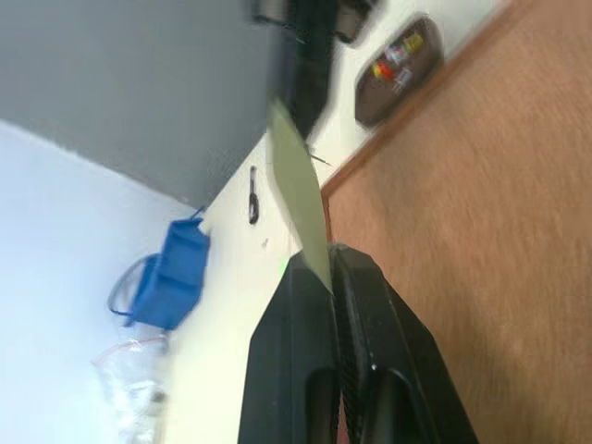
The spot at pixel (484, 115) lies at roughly 21.3 cm from the camera.
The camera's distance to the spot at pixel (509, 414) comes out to 13.0 cm.
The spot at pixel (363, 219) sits 26.2 cm from the camera.
